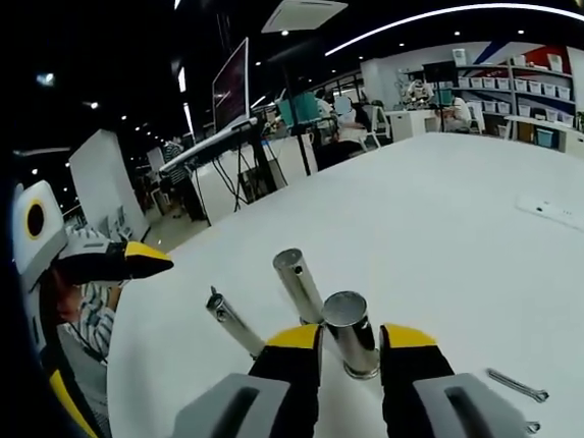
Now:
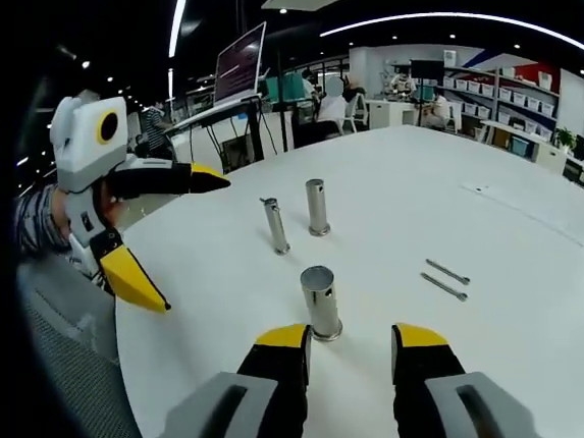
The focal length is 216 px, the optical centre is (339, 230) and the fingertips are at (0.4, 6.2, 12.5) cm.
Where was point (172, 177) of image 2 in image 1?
[109, 262]
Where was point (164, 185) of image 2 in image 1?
[104, 272]
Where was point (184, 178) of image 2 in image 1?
[122, 263]
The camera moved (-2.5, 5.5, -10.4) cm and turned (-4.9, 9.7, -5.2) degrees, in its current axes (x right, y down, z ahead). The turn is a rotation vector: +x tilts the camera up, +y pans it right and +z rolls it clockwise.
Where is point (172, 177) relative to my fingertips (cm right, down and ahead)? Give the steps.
Match in image 1: (109, 262)
Lens distortion: too large to triangulate
Depth by eye ~ 16.0 cm
Right of the camera ~ -16.3 cm
Down from the camera ~ -5.2 cm
From the fingertips = (right, down, depth) - fingertips = (-16.3, -5.2, 16.0) - (0.4, 6.2, 12.5) = (-16.7, -11.4, 3.5) cm
Between the fingers? no
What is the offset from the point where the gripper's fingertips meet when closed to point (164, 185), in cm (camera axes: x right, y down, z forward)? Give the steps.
Match in image 1: (104, 272)
Lens distortion: too large to triangulate
Depth by eye ~ 15.7 cm
Right of the camera ~ -17.2 cm
Down from the camera ~ -4.4 cm
From the fingertips = (right, down, depth) - fingertips = (-17.2, -4.4, 15.7) - (0.4, 6.2, 12.5) = (-17.6, -10.6, 3.2) cm
Between the fingers? no
